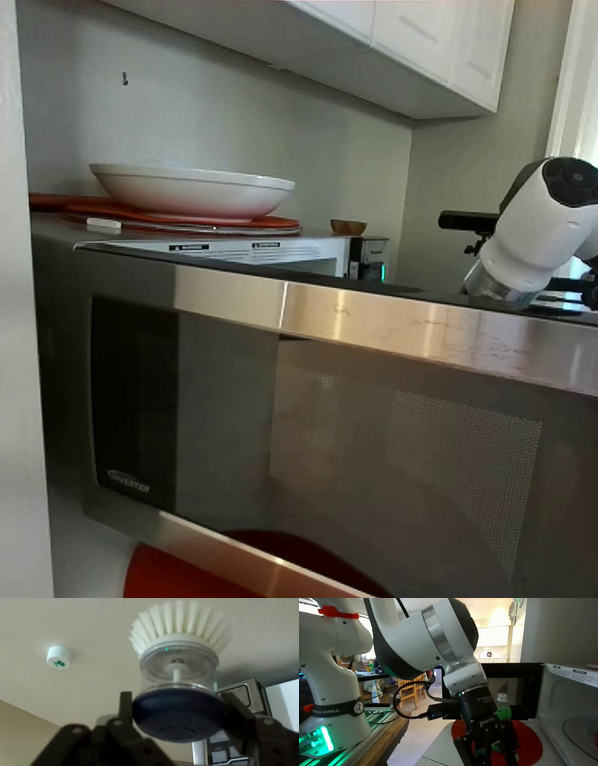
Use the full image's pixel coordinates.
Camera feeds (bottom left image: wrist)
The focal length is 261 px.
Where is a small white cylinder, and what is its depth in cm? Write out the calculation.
Location: (58, 654)
Endpoints: (46, 654), (71, 660)
Apparent size = sqrt((71 - 46)^2 + (660 - 654)^2) = 26 px
True size ≈ 3.1 cm
Distance from the camera = focal length * true size / apparent size = 261 * 3.1 / 26 = 31.1 cm
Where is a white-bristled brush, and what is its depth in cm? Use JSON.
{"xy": [179, 662], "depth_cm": 16.2}
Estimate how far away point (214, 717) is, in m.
0.144
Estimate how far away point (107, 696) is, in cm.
42.7
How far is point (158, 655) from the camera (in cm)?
16.6
